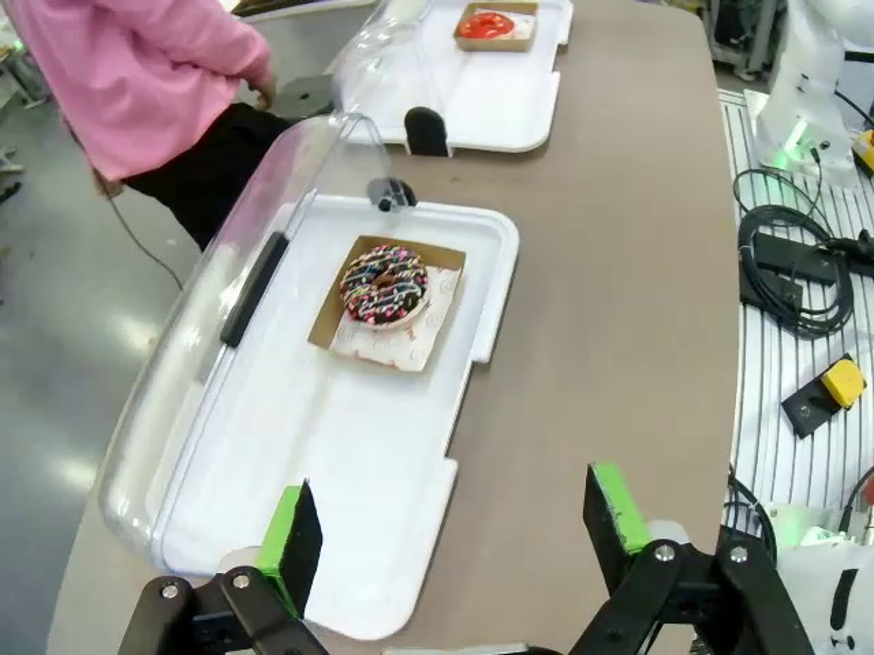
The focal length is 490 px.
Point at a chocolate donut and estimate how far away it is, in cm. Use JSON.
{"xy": [384, 285], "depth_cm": 50.5}
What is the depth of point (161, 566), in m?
0.272
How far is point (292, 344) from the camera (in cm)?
52.5
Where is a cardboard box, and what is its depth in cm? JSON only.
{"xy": [441, 258], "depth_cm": 52.2}
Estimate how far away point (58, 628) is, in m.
0.416
